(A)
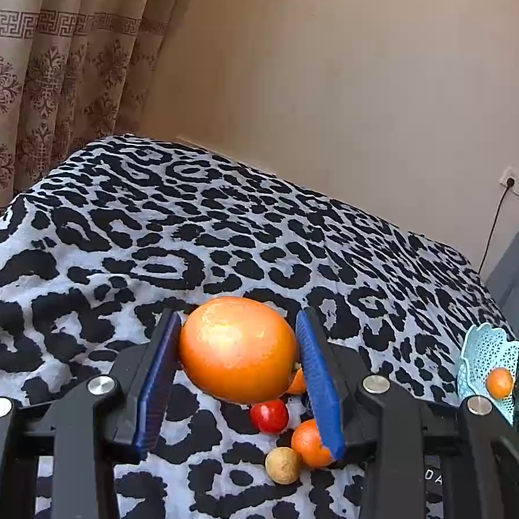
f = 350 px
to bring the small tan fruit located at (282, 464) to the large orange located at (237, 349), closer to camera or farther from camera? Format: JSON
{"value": "closer"}

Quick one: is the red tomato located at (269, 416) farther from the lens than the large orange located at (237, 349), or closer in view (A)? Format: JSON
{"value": "farther"}

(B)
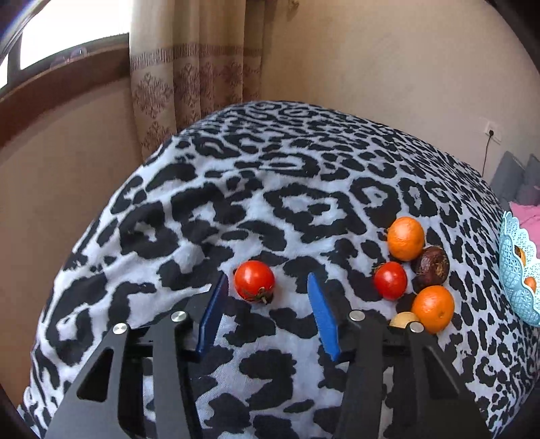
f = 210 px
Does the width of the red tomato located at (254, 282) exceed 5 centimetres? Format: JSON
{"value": false}

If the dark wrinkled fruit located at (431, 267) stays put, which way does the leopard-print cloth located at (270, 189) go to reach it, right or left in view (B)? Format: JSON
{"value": "right"}

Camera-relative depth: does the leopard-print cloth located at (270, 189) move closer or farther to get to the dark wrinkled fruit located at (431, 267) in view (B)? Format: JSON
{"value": "closer"}

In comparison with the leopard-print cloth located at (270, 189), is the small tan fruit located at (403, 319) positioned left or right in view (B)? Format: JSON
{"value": "right"}

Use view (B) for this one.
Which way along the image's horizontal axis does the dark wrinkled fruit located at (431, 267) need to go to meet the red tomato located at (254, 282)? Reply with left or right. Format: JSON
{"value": "left"}

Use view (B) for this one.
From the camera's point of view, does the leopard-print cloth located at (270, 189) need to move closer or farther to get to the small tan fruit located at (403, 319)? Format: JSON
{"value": "closer"}

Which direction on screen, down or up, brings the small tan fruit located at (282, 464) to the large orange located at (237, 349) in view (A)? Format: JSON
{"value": "up"}

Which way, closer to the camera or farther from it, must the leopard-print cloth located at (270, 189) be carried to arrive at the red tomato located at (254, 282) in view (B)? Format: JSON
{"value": "closer"}

